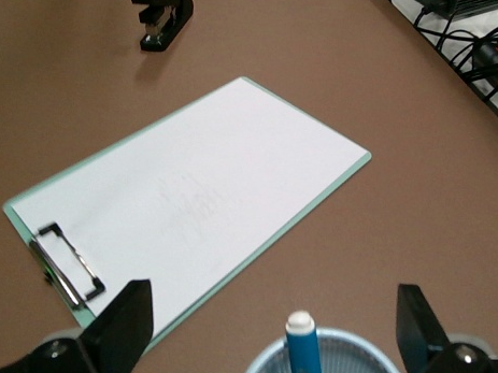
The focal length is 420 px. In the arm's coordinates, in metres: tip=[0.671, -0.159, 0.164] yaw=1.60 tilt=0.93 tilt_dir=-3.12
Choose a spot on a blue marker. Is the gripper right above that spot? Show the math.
Blue marker: at (303, 358)
Where the gripper would land: (285, 366)
Gap right in the picture: about 0.010 m
Gap up in the picture: about -0.002 m
Picture right, in the arm's axes = (cos(yaw), sin(yaw)) = (cos(1.60), sin(1.60)) = (-0.029, 1.000)
Picture up, in the arm's axes = (-sin(yaw), cos(yaw)) = (-1.000, -0.029)
Move = gap right * picture right + gap up * picture up = 0.010 * (-0.029, 1.000) + (-0.002) * (-1.000, -0.029) = (0.002, 0.010) m
New position = tip + move = (0.671, -0.159) + (0.002, 0.010) = (0.673, -0.149) m
Length of the move = sqrt(0.002^2 + 0.010^2) = 0.010 m
Lined up (within 0.02 m)? 0.010 < 0.02, so yes
